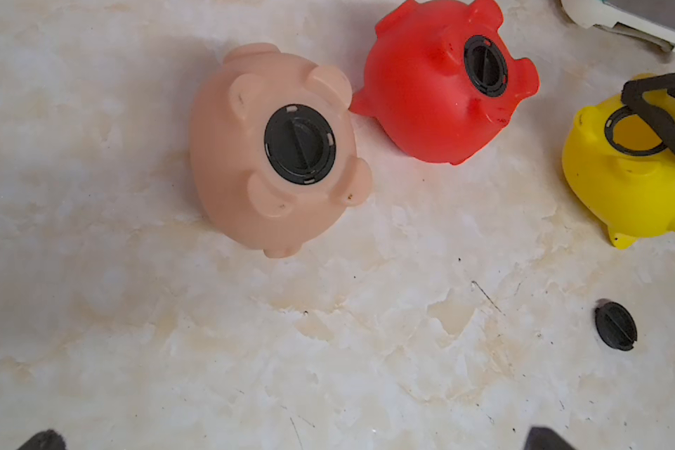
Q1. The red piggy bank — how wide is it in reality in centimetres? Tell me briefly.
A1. Somewhere near 11.5 centimetres.

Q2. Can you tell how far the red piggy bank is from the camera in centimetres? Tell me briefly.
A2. Estimated at 31.9 centimetres.

